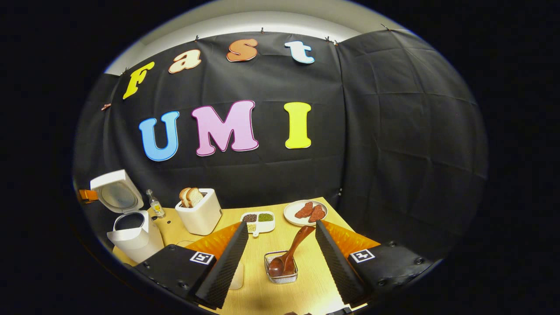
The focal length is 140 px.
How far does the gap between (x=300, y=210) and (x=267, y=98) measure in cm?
69.5

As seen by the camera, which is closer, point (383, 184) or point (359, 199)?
point (383, 184)

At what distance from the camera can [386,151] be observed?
0.650 metres

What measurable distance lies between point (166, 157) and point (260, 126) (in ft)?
1.981

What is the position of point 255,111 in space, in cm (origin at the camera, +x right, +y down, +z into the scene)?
(-13.8, -31.2, 72.3)

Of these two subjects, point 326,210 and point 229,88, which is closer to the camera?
point 326,210

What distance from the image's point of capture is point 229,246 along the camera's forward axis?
85 millimetres

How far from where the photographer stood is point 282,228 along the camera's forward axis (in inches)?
19.99

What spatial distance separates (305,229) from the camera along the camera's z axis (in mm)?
274

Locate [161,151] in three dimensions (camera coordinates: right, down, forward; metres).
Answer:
(-0.697, -0.066, 0.599)

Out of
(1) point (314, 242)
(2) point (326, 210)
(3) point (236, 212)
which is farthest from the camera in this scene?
(3) point (236, 212)

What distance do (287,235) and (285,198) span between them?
0.407 m

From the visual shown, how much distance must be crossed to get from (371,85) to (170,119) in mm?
1268

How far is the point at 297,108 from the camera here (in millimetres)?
777

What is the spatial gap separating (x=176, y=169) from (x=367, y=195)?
121.2 centimetres

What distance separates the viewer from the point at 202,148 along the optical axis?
0.689 meters

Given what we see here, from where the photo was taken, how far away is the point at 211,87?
0.621 m

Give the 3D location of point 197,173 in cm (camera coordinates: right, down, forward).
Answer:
(-47.9, 8.4, 70.3)

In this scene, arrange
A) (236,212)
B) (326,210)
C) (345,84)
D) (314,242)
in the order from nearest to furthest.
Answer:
(314,242), (326,210), (236,212), (345,84)

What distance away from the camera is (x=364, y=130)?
77.5 cm

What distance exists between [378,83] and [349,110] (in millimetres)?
323

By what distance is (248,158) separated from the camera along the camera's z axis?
765mm

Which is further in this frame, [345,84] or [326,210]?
[345,84]
